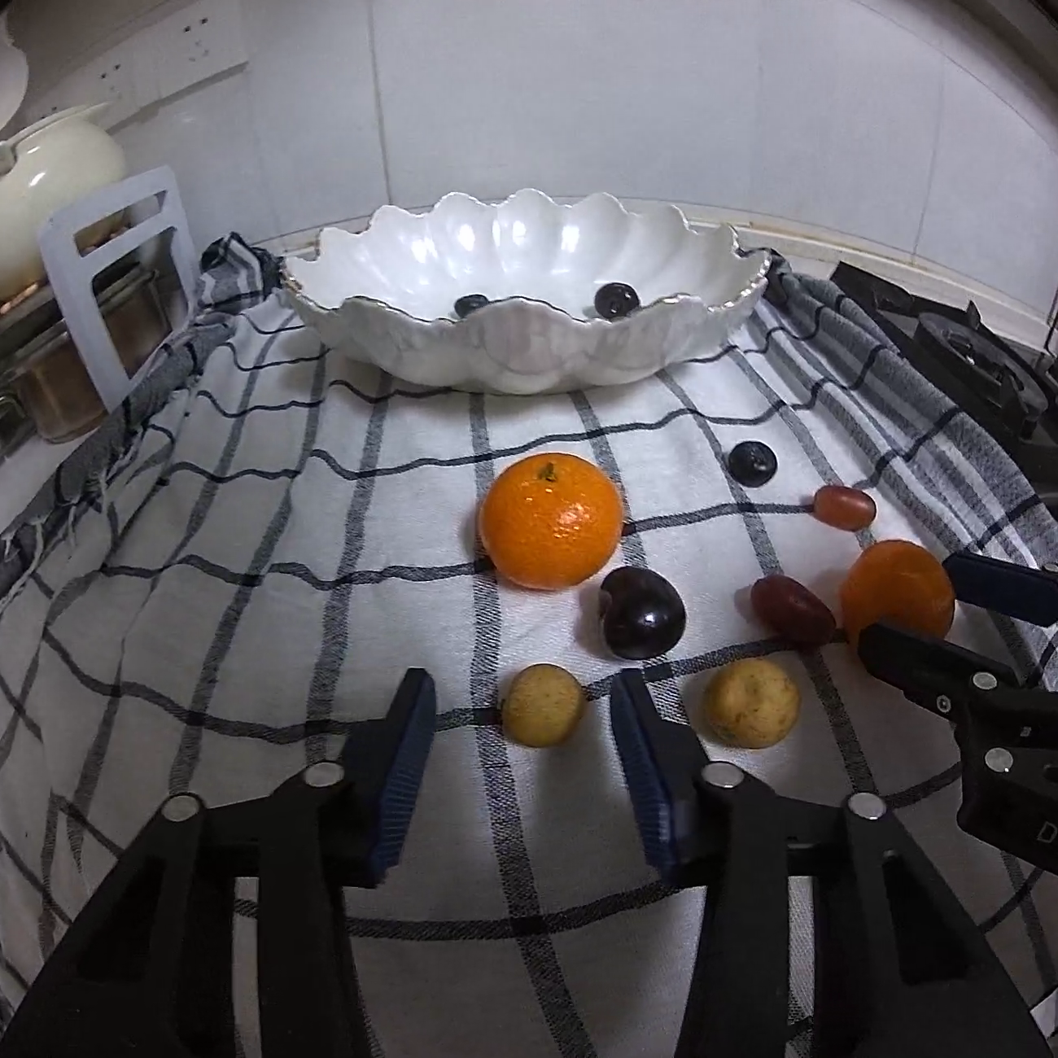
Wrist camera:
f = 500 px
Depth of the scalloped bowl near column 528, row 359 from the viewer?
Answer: It's about 193 mm away.
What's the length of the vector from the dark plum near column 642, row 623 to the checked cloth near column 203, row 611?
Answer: Around 162 mm, point to point.
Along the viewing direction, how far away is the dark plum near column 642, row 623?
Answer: The dark plum near column 642, row 623 sits about 140 mm away.
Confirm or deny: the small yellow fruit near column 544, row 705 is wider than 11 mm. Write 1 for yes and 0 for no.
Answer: 1
